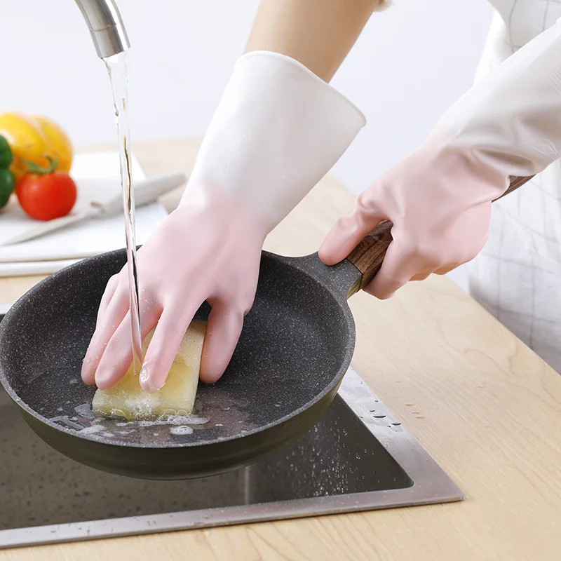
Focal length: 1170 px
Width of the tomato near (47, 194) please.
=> about 2.4 inches
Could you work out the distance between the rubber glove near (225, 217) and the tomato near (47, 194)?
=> about 12.9 inches
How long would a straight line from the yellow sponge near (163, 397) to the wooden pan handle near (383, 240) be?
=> about 8.5 inches
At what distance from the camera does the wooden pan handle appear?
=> about 35.8 inches
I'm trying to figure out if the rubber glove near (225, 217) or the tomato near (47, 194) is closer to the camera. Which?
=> the rubber glove
